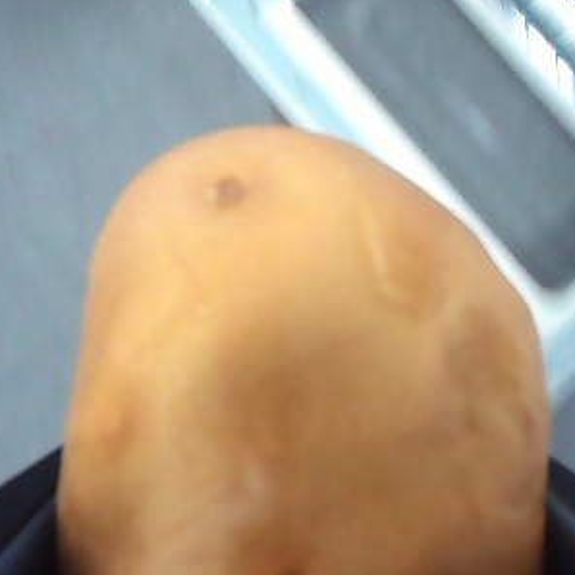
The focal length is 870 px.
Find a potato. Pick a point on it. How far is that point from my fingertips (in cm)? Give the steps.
Where the fingertips would meet: pixel (309, 452), depth ~ 13.4 cm
Potato: pixel (307, 442), depth ~ 8.2 cm
Forward = object depth - fingertip depth = 8.2 - 13.4 = -5.2 cm
Right of the fingertips ~ 0.0 cm
Down from the fingertips ~ -1.1 cm
Distance = sqrt(forward**2 + right**2 + down**2) = sqrt((-5.2)**2 + 0.0**2 + (-1.1)**2) = 5.3 cm
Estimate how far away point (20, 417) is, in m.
0.432
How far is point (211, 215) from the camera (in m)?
0.092
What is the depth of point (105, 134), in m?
0.476
